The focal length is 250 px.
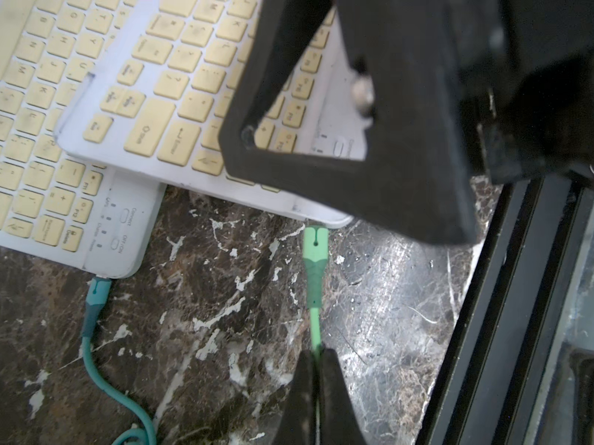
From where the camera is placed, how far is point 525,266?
159 mm

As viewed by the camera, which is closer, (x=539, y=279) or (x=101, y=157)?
(x=101, y=157)

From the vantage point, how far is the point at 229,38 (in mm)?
148

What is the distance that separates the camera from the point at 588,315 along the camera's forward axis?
15.0 cm

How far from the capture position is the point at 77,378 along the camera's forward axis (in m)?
0.158

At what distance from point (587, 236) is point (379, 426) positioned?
0.611 ft

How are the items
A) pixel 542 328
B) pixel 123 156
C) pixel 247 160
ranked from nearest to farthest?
pixel 247 160 < pixel 123 156 < pixel 542 328

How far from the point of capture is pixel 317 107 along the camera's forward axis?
0.145 m

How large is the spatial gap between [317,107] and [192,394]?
0.580ft

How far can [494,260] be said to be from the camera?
6.29 inches

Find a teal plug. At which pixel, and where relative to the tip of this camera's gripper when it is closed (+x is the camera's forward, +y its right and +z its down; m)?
[95, 293], offset (0.062, -0.126, -0.011)

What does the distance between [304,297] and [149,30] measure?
17.1 centimetres

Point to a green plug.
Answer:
(315, 247)

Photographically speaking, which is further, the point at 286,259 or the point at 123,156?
the point at 286,259

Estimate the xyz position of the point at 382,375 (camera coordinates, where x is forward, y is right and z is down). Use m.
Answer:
(0.154, 0.055, 0.091)

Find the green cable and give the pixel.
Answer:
(314, 327)

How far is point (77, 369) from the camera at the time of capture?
0.521 ft

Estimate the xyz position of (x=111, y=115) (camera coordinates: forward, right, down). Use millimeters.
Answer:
(141, -98, -53)

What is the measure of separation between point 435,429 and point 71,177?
270 millimetres

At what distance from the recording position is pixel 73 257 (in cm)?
16.1
